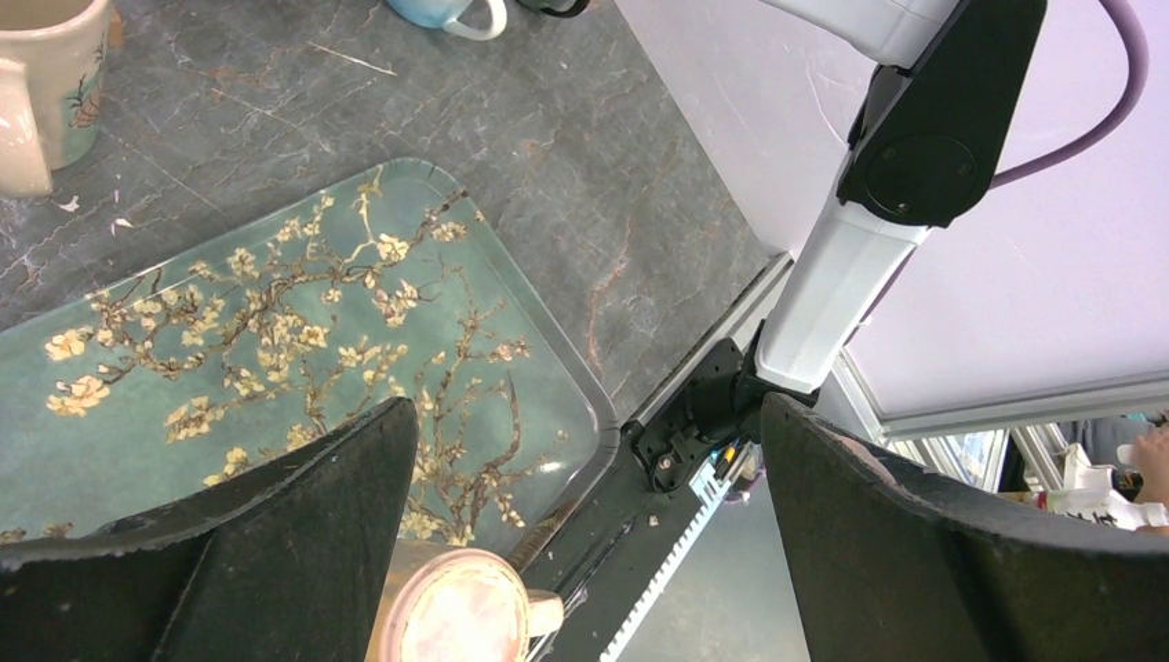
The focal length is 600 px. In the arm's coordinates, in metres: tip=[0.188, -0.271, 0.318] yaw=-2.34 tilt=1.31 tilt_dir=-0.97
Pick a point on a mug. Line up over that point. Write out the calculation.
Mug: at (35, 151)
Where the gripper would land: (306, 499)
Gap right in the image: about -0.151 m
Gap up in the image: about 0.126 m
Image right, in the arm's axes = (cos(yaw), sin(yaw)) = (cos(-2.34), sin(-2.34)) = (-0.696, -0.718)
Image up, in the arm's axes = (-sin(yaw), cos(yaw)) = (0.718, -0.696)
Move = gap right * image right + gap up * image up = -0.151 * (-0.696, -0.718) + 0.126 * (0.718, -0.696) = (0.196, 0.021) m
Target = tip + move = (0.188, -0.271) + (0.196, 0.021) = (0.384, -0.250) m
Length of the move = sqrt(0.196^2 + 0.021^2) = 0.197 m
Lined up to begin with (within 0.02 m)? 0.197 >= 0.02, so no
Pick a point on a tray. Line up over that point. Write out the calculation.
Tray: at (359, 302)
Where the gripper would land: (306, 499)
Gap right in the image: about 0.014 m
Gap up in the image: about 0.138 m
Image right, in the arm's axes = (cos(yaw), sin(yaw)) = (cos(-2.34), sin(-2.34)) = (-0.696, -0.718)
Image up, in the arm's axes = (-sin(yaw), cos(yaw)) = (0.718, -0.696)
Move = gap right * image right + gap up * image up = 0.014 * (-0.696, -0.718) + 0.138 * (0.718, -0.696) = (0.089, -0.106) m
Target = tip + move = (0.188, -0.271) + (0.089, -0.106) = (0.277, -0.377) m
Length of the move = sqrt(0.089^2 + (-0.106)^2) = 0.138 m
Lined up to begin with (within 0.02 m)? 0.138 >= 0.02, so no
